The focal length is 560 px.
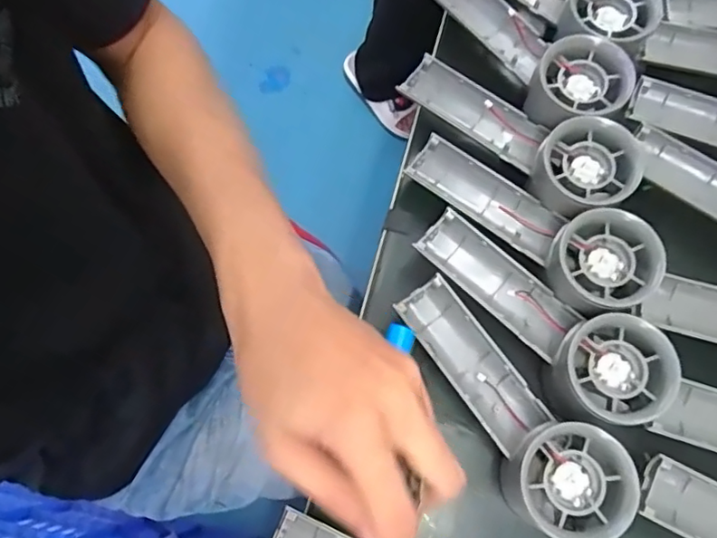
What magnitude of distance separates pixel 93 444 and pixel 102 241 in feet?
0.568

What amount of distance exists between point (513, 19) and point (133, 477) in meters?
0.466

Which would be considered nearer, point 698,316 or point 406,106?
point 698,316

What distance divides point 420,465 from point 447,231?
6.22 inches

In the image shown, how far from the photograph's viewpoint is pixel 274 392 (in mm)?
243

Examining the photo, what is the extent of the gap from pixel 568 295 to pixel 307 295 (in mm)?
156

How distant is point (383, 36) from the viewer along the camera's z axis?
1.048 meters

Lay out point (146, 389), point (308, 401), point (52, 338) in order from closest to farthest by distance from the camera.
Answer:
point (308, 401), point (52, 338), point (146, 389)

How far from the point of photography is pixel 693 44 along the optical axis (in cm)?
37.9

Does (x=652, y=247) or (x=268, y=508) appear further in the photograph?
(x=268, y=508)

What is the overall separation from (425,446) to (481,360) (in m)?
0.103

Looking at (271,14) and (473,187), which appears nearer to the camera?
(473,187)

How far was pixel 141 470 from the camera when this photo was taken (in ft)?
1.566

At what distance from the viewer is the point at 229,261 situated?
0.918 feet

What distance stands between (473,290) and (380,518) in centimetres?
15.3

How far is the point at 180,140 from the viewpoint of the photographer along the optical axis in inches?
13.19

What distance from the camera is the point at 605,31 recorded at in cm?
35.6

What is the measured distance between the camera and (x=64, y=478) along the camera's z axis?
44.8 centimetres

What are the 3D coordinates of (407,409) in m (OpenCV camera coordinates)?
(0.021, 0.059, 0.235)

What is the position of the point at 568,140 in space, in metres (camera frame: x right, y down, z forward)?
(0.128, -0.078, 0.342)

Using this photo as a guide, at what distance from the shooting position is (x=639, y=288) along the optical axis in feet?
1.023

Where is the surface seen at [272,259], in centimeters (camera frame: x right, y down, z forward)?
(-4.3, -0.5, 28.3)

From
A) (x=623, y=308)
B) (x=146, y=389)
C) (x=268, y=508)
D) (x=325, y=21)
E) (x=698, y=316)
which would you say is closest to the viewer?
(x=623, y=308)
